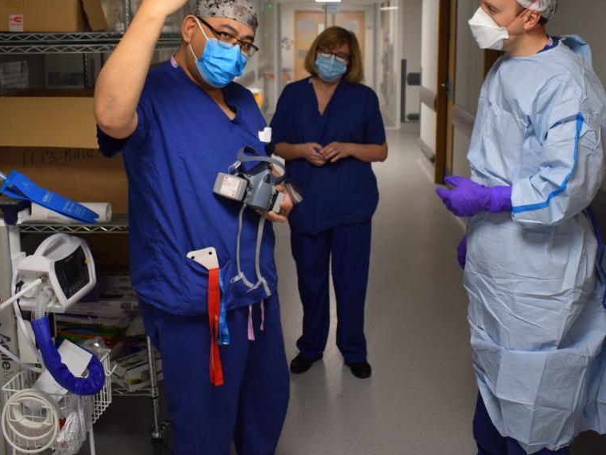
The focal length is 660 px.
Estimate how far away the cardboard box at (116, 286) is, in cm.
244.3
